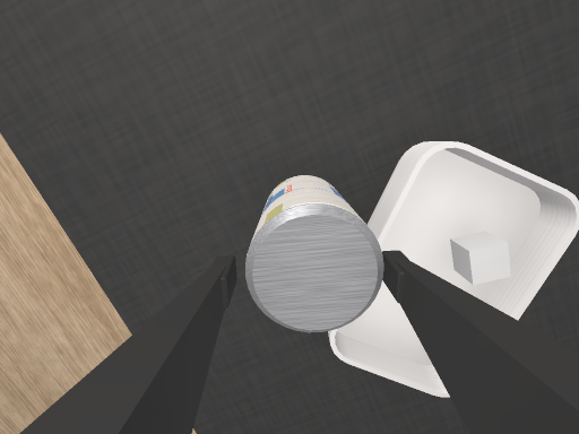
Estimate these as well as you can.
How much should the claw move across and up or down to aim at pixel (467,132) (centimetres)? 13.3 to the right, 6.5 up
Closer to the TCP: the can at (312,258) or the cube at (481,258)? can
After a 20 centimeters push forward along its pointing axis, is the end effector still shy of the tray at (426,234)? No
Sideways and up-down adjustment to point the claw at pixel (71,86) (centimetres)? 17.5 to the left, 9.9 up
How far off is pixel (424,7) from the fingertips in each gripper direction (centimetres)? 9.0 to the right, 15.3 up, 11.0 forward
